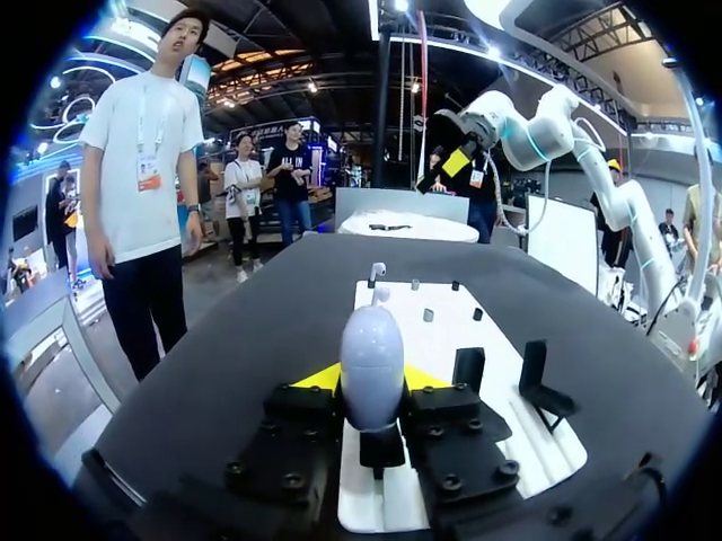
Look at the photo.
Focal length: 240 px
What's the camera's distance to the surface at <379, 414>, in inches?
about 3.2in
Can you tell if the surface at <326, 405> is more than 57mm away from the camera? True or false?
true
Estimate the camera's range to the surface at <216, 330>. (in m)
about 0.207m
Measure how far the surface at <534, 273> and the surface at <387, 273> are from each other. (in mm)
about 337mm
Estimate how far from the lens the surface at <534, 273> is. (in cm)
about 43.9cm
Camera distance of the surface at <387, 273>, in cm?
about 40.0cm
